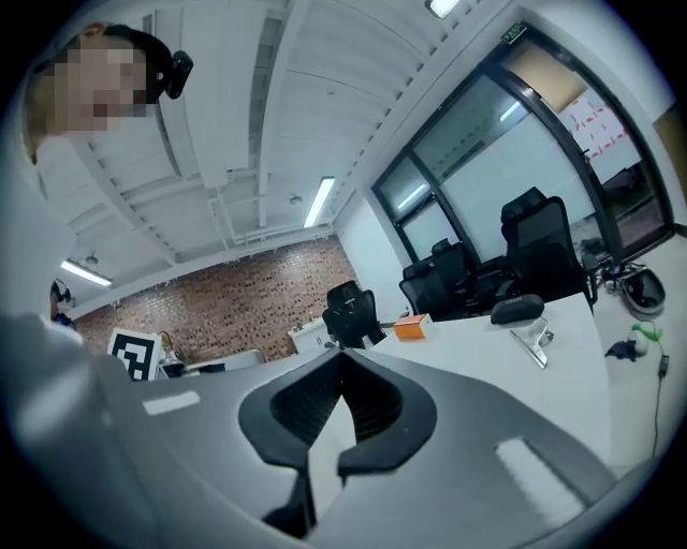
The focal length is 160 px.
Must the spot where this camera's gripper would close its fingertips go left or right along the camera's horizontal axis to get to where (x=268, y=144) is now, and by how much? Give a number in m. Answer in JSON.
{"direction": "left", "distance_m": 0.754}

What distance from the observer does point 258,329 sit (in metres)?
2.471

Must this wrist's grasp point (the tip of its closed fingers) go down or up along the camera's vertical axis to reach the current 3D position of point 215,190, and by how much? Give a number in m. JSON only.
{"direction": "up", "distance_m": 1.049}

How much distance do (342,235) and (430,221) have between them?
1.915 m

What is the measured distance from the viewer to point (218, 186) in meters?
1.308

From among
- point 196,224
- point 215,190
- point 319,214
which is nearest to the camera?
point 215,190

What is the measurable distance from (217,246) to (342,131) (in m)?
2.879

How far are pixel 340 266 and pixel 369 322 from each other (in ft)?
7.266

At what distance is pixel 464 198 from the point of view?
1.697 m

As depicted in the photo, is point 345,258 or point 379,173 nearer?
point 379,173

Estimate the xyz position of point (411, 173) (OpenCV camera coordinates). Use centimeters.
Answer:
(102.5, -144.7, 216.6)

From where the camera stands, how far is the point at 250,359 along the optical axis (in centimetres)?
16.0

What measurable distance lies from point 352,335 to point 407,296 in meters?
0.817

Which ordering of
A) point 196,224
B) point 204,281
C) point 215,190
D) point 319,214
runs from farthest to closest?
1. point 319,214
2. point 204,281
3. point 196,224
4. point 215,190

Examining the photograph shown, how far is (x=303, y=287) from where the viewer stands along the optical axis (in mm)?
3061

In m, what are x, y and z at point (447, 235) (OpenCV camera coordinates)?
(1.439, -0.454, 2.029)

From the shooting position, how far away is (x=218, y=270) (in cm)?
248.6

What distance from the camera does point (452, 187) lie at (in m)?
1.770

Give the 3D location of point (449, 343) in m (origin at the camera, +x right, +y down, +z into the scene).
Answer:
(0.339, 0.247, 0.442)

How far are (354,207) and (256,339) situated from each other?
296.0cm

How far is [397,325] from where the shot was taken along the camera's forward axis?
68.1 cm

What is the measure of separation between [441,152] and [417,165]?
0.397m

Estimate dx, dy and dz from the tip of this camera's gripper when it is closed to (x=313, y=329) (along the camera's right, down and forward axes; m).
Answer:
(-0.485, 0.949, 2.374)

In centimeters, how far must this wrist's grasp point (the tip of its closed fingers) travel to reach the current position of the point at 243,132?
168.0

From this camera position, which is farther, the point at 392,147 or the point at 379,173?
the point at 379,173

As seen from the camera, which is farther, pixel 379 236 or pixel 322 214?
pixel 322 214

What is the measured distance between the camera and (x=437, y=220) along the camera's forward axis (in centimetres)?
209.0
